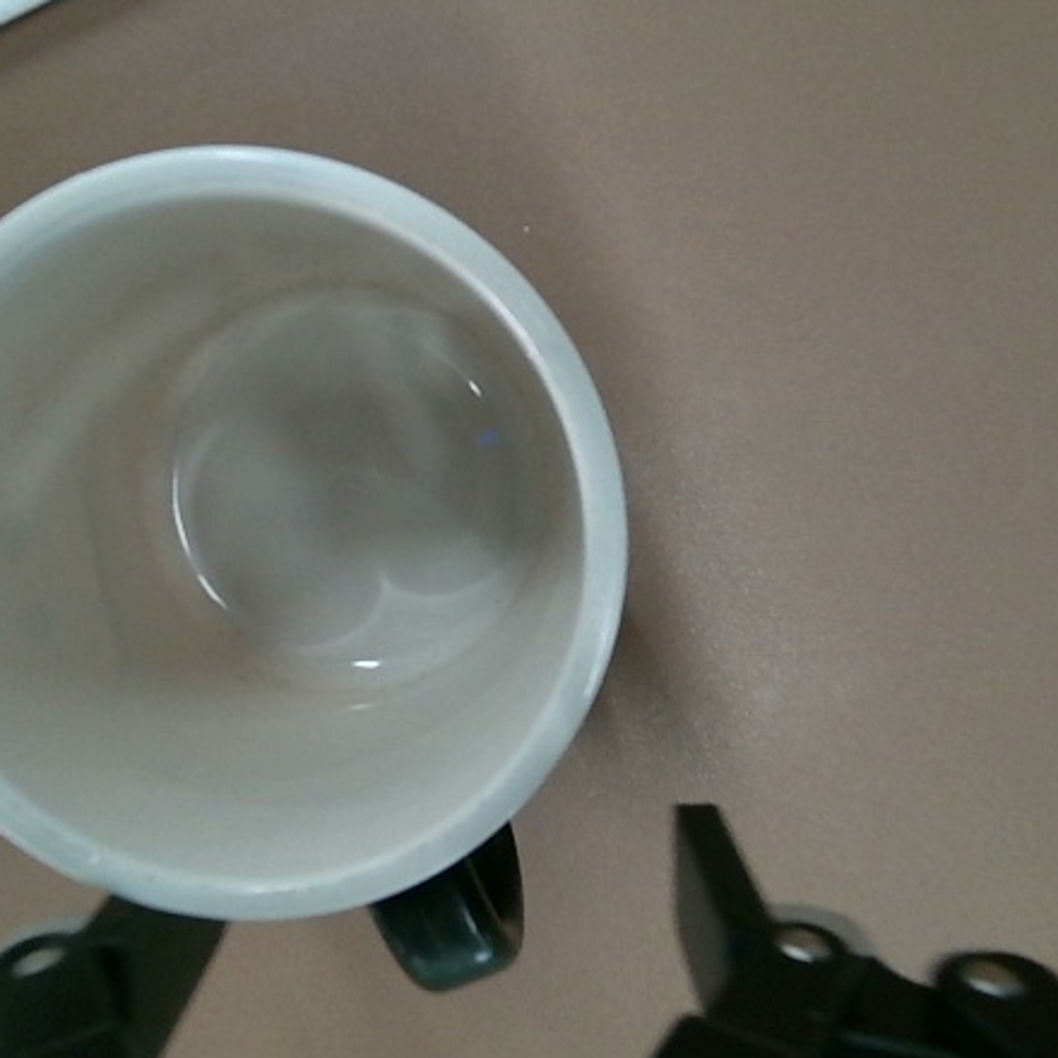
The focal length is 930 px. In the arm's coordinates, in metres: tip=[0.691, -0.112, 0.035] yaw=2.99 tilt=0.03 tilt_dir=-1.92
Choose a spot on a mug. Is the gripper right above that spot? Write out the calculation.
Mug: at (244, 513)
Where the gripper would land: (449, 833)
Offset right in the image ≈ -0.044 m
Offset up in the image ≈ 0.053 m
Image right, in the arm's axes = (cos(yaw), sin(yaw)) = (cos(2.99), sin(2.99)) = (-0.989, 0.151)
Image up, in the arm's axes = (-sin(yaw), cos(yaw)) = (-0.151, -0.989)
Move = offset right × image right + offset up × image up = -0.044 × (-0.989, 0.151) + 0.053 × (-0.151, -0.989) = (0.036, -0.059) m
New position = tip + move = (0.691, -0.112) + (0.036, -0.059) = (0.727, -0.171) m
Distance to move = √(0.036² + (-0.059)²) = 0.069 m
Lined up (within 0.02 m)? 0.069 ≥ 0.02, so no
